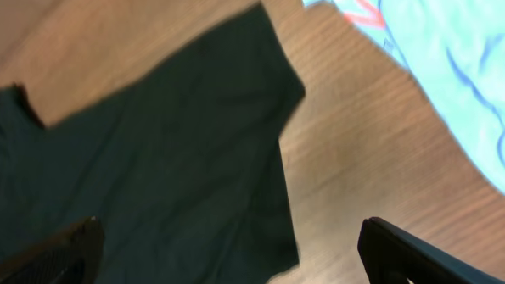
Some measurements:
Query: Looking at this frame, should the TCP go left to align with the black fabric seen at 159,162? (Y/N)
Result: Y
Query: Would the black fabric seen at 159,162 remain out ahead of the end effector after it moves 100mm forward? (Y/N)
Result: Y
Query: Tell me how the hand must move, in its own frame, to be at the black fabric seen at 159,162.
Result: 106mm to the left, 137mm down, 271mm forward
